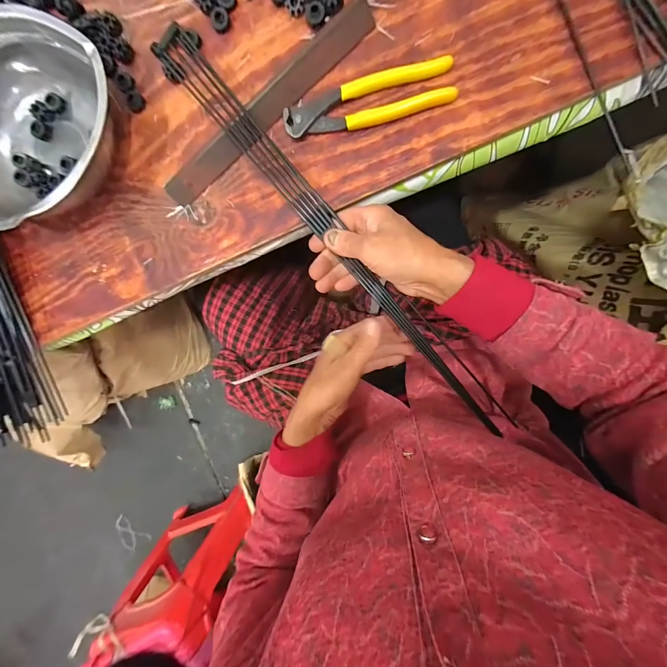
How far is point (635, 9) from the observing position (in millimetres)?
271

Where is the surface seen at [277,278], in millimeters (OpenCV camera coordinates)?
(-109, -106, 593)

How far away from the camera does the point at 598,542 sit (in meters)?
0.157

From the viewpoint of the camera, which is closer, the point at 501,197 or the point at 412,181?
the point at 412,181

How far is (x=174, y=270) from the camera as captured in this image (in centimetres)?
35.6

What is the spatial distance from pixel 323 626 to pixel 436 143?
400 mm

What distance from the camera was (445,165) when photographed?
0.324 meters

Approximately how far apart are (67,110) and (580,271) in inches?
31.77

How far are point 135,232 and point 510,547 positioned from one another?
0.446 metres

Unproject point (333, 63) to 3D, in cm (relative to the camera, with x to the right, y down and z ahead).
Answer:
(0.0, -26.9, 30.7)

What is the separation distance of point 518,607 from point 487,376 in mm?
277

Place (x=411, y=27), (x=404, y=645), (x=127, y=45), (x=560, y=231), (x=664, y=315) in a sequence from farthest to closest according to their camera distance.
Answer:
(x=560, y=231), (x=664, y=315), (x=127, y=45), (x=411, y=27), (x=404, y=645)

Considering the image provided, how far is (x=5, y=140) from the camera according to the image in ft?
1.156

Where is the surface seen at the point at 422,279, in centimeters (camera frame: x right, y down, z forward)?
(7.8, -4.7, 26.9)

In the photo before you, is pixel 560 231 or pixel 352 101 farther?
pixel 560 231

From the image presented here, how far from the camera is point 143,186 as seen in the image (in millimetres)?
352

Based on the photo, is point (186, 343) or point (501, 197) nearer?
point (501, 197)

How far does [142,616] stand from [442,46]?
1332mm

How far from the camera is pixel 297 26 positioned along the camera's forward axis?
1.022ft

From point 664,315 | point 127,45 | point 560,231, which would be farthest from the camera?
point 560,231

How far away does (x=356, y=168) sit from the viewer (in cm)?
31.9

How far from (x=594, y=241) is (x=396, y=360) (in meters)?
0.502

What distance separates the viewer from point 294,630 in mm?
192
